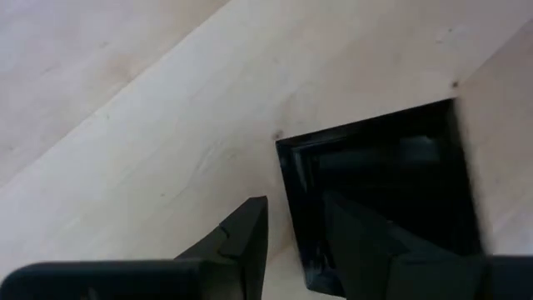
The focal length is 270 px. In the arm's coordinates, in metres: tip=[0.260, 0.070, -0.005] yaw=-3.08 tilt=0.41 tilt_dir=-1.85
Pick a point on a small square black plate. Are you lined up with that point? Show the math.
Small square black plate: pixel (386, 159)
Going straight down, the gripper lands at: (292, 199)
Offset right in the picture: about 0.037 m
Offset up in the picture: about 0.016 m
Picture right, in the arm's axes = (cos(yaw), sin(yaw)) = (cos(-3.08), sin(-3.08)) = (-0.998, -0.062)
Picture up, in the arm's axes = (-sin(yaw), cos(yaw)) = (0.062, -0.998)
Move = offset right * picture right + offset up * picture up = 0.037 * (-0.998, -0.062) + 0.016 * (0.062, -0.998) = (-0.036, -0.018) m
Goal = tip + move = (0.260, 0.070) + (-0.036, -0.018) = (0.224, 0.052) m
Length of the move = sqrt((-0.036)^2 + (-0.018)^2) = 0.040 m
Lined up (within 0.02 m)? 0.040 >= 0.02, so no
